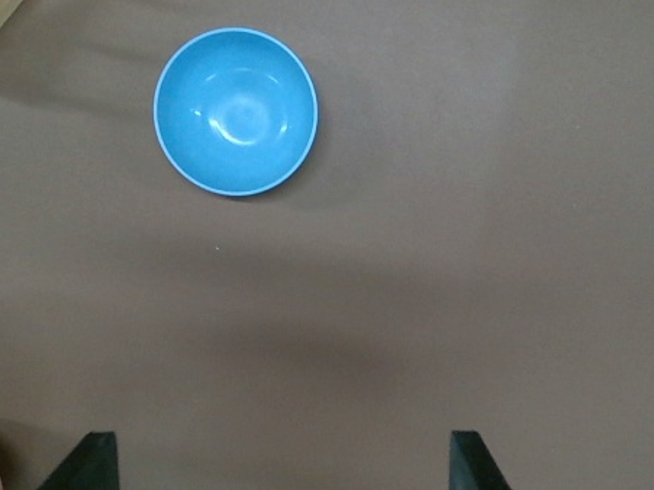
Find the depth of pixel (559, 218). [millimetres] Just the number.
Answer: 513
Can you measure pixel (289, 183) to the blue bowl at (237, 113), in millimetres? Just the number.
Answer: 77
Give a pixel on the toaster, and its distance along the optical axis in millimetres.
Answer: not found
